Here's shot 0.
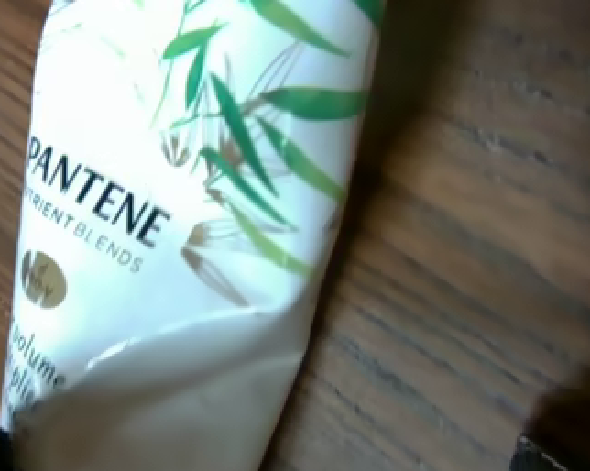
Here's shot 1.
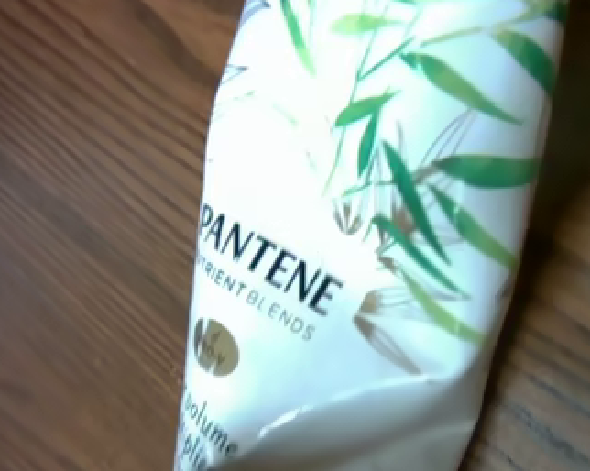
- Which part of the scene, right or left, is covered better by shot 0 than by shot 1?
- Right.
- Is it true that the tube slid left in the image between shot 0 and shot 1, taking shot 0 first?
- No.
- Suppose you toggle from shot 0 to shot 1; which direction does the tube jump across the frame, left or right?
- Right.
